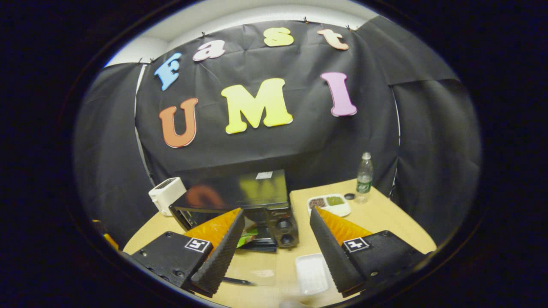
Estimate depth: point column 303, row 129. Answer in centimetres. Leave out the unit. 66.7
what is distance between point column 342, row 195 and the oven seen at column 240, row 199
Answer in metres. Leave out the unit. 0.422
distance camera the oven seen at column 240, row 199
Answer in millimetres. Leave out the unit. 302
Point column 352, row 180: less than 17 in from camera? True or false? False
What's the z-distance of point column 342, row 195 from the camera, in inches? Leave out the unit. 20.0
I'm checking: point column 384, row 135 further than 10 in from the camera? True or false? True
